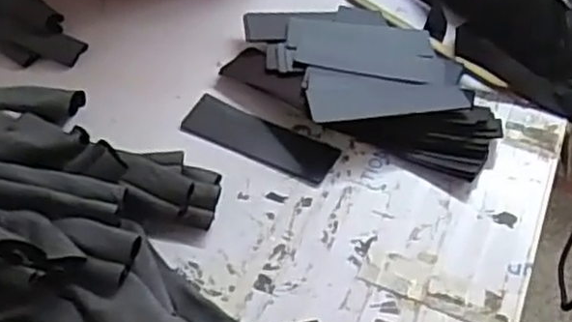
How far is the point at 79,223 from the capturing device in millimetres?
553

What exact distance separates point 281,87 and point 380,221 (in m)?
0.173

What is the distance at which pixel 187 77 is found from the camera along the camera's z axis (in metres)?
0.748

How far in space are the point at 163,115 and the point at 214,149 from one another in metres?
0.072

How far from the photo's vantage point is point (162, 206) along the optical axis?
0.583 metres

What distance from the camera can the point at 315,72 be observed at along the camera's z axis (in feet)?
2.314

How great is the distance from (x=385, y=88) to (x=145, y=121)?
23.5cm

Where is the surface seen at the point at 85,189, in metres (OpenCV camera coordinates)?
(-0.154, 0.021, 0.566)

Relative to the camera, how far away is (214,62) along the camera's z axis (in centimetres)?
76.2

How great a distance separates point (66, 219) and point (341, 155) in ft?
0.834

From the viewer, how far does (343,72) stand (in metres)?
0.709

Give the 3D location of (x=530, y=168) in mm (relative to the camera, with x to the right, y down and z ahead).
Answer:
(231, 7, 668)

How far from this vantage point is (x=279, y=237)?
0.619m

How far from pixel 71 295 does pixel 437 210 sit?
31.0 cm

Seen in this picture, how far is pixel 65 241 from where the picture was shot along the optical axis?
0.532m

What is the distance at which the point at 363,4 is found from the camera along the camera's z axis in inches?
32.47

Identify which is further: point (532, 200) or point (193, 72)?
point (193, 72)

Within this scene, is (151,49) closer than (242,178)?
No

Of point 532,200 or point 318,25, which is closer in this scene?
point 532,200

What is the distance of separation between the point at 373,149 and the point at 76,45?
0.331 metres

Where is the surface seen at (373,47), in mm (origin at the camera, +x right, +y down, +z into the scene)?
(92, -119, 745)
